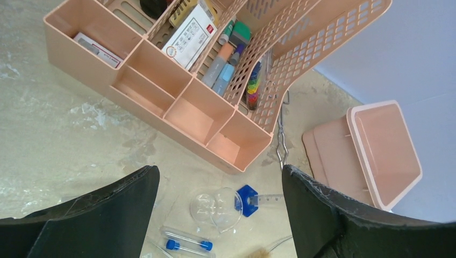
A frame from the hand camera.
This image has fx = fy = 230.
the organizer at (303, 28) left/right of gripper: Right
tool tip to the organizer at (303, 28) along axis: 397 mm
